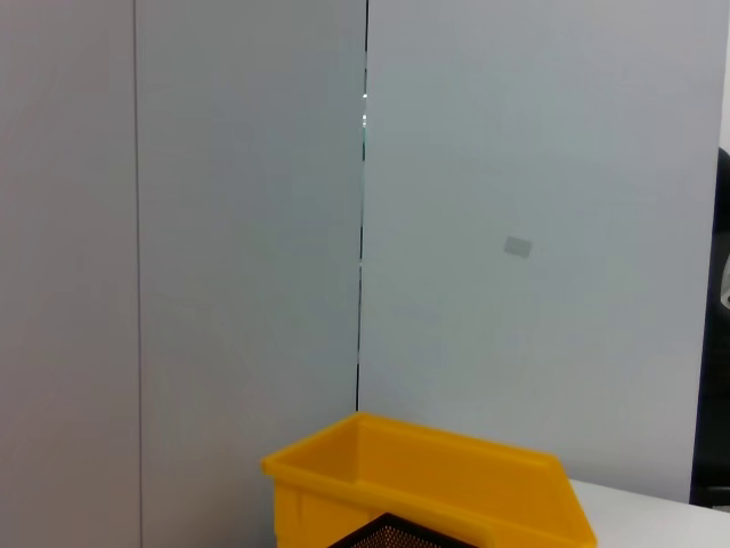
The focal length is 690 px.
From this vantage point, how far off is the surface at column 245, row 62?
64.7 centimeters

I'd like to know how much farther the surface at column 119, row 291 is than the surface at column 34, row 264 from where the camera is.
6.8 centimeters

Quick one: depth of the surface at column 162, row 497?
57.1 centimeters

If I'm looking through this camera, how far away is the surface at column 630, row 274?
79.1 centimeters

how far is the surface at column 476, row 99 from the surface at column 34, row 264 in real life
56.5 centimeters

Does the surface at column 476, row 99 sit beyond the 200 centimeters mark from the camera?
No

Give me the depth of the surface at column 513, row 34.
81.6 centimeters

